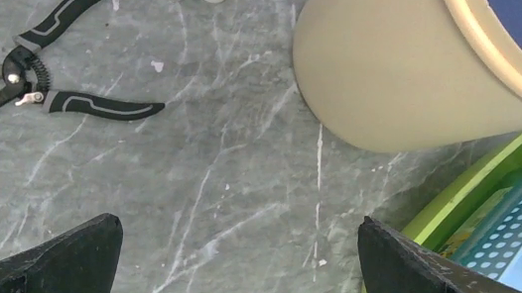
Prompt: Is the pliers to the gripper's left or to its right?
Response: left

Prompt: Robot, how far forward along the tool axis is the pliers from your fingertips? Answer in millimetres.
Response: around 203 mm

